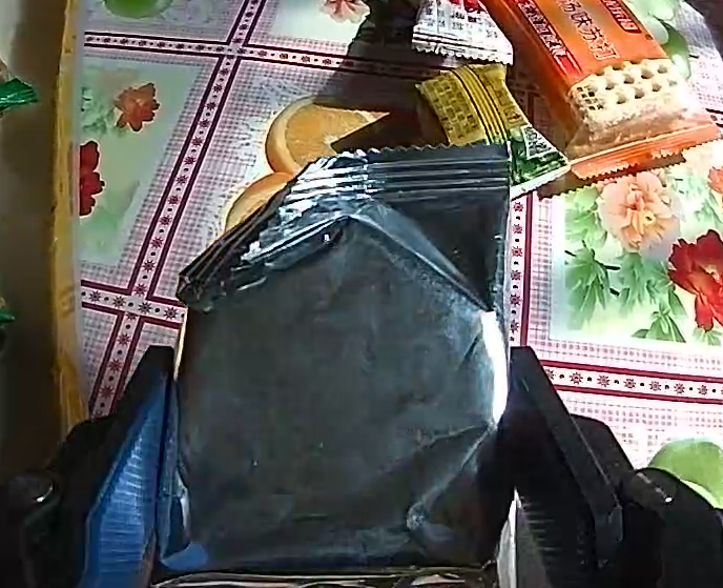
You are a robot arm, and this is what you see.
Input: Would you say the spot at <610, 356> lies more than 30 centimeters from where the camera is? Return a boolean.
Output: False
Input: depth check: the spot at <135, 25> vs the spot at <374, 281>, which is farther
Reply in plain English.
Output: Of the spot at <135, 25> and the spot at <374, 281>, the more distant from the viewpoint is the spot at <135, 25>.
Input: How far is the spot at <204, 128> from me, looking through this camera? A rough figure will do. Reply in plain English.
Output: In camera coordinates, the spot at <204, 128> has a depth of 24 centimeters.
